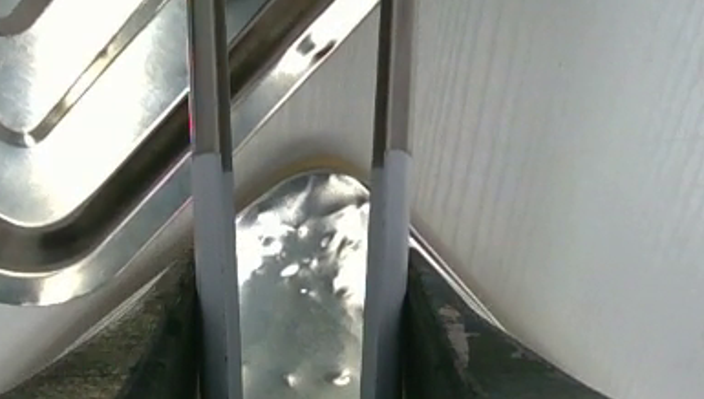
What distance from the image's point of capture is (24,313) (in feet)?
0.80

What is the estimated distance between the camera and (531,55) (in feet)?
0.76

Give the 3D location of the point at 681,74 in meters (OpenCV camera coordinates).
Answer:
(0.098, -0.038, 0.239)

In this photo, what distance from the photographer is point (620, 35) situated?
23.1cm

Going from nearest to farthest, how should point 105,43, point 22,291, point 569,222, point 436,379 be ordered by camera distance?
point 436,379 < point 105,43 < point 22,291 < point 569,222

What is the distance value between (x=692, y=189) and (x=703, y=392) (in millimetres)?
86

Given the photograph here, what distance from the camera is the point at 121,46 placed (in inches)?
8.29

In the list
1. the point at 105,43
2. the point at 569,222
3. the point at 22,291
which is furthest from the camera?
the point at 569,222

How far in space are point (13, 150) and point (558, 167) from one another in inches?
6.39

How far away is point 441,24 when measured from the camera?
0.22 m

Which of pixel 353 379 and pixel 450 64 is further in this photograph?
pixel 353 379

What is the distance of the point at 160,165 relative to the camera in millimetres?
226

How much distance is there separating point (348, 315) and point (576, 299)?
0.08 meters

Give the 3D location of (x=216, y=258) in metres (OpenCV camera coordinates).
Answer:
(-0.020, 0.009, 0.117)

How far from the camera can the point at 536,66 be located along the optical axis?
232 mm

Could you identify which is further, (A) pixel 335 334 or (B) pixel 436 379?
(A) pixel 335 334

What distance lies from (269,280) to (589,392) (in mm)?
171

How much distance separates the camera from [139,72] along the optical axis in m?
0.21

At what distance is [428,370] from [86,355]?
41 millimetres

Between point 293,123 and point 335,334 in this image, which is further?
point 335,334

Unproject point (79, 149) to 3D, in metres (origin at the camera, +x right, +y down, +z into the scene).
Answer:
(-0.078, -0.015, 0.222)

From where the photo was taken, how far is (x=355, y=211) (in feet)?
0.79

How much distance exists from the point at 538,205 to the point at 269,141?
0.09 m
